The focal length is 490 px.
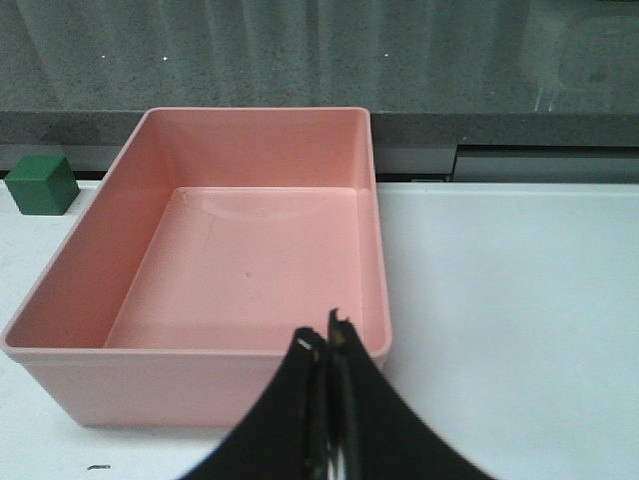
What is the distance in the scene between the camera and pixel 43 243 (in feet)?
1.71

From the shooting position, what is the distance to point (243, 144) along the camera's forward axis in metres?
0.55

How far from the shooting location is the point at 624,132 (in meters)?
0.53

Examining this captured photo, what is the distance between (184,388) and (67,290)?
122 millimetres

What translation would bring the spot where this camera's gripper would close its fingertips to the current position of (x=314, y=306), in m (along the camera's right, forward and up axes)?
(-0.005, 0.328, -0.039)

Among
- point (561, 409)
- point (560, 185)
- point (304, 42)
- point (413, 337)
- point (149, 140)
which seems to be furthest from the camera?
point (304, 42)

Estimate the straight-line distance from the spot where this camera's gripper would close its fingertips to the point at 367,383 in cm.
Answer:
3.2

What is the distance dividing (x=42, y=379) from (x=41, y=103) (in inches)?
14.49

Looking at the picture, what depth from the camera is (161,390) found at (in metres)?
0.32

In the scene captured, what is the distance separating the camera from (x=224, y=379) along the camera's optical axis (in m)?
0.31

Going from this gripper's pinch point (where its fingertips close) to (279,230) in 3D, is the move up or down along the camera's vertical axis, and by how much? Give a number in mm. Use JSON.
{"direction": "up", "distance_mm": 30}

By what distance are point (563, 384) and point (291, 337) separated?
0.716 feet

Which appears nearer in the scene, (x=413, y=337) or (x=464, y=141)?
(x=413, y=337)

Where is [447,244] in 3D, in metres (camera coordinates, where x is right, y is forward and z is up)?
(0.136, 0.508, -0.017)

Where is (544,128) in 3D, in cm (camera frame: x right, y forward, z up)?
(24.6, 53.5, 10.8)

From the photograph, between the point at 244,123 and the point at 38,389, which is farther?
the point at 244,123

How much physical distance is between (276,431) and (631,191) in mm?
624

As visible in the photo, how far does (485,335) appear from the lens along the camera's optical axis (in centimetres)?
42.2

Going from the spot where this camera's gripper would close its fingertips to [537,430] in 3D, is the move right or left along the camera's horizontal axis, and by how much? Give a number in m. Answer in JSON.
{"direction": "right", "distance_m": 0.157}

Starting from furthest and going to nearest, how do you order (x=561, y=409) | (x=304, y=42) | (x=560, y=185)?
(x=304, y=42) > (x=560, y=185) > (x=561, y=409)

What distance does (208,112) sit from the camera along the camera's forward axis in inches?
20.69

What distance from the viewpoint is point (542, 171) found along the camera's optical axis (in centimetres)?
58.8

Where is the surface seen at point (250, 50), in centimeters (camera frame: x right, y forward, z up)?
(-9.0, 67.1, 24.1)

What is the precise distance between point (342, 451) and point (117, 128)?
0.56 m

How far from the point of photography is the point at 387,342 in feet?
0.96

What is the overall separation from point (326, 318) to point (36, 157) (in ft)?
1.26

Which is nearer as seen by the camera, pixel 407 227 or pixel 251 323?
pixel 251 323
